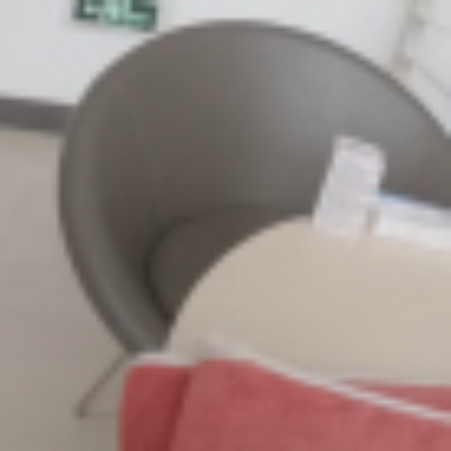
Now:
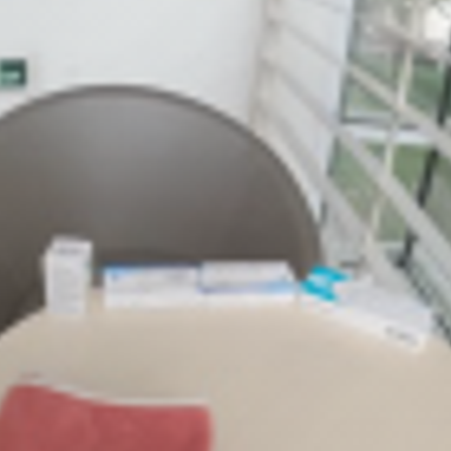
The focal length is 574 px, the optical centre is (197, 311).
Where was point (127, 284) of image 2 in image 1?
[399, 211]
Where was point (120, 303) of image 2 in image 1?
[393, 232]
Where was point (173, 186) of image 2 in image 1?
hidden
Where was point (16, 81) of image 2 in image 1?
[144, 23]
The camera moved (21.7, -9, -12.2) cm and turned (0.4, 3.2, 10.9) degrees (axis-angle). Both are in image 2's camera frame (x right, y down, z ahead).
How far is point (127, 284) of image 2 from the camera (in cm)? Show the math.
In image 1: (399, 211)
Lens distortion: too large to triangulate
Estimated depth ≈ 63.6 cm
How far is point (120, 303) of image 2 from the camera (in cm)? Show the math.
In image 1: (393, 232)
Lens distortion: too large to triangulate
Estimated depth ≈ 62.7 cm
